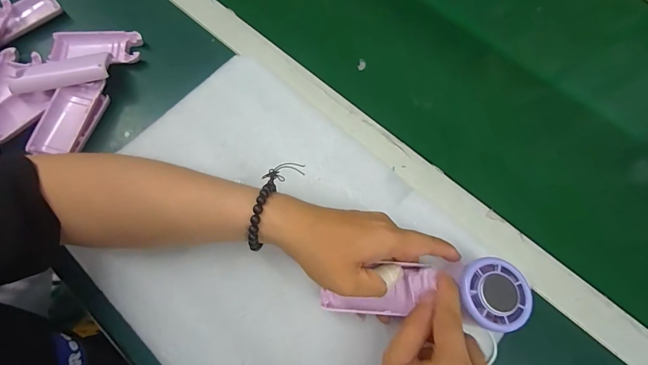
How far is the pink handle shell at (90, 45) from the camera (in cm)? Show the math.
Endpoints: (52, 45), (142, 45)
True span ≈ 11.2 cm
Span in the image = 142 - 52 = 90 px
Focal length ≈ 340 px
Depth = focal length × true span / span in the image = 340 × 11.2 / 90 = 42.3 cm
